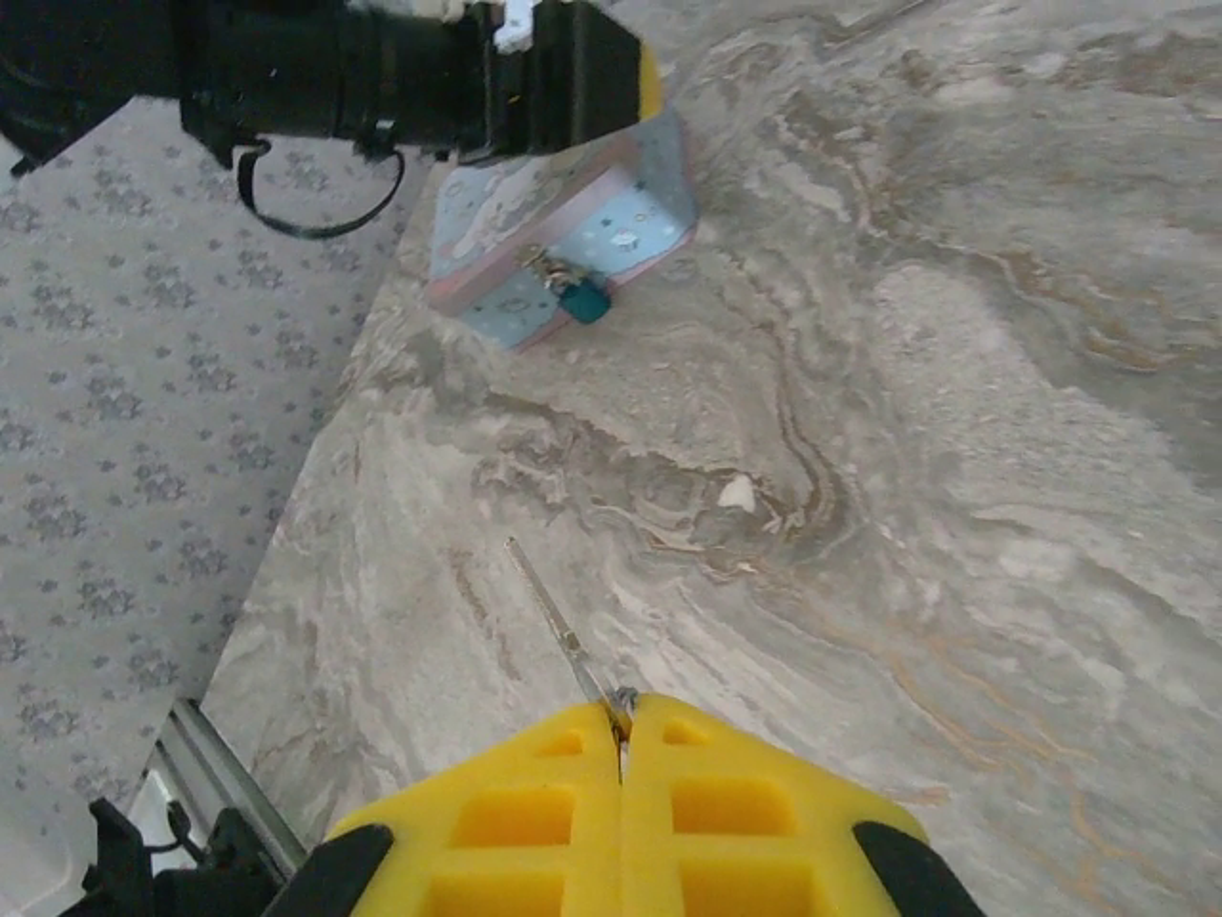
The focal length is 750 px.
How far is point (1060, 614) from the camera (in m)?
0.247
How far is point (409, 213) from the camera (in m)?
0.846
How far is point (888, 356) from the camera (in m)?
0.329
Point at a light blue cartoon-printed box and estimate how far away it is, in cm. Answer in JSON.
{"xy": [608, 205], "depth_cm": 43.0}
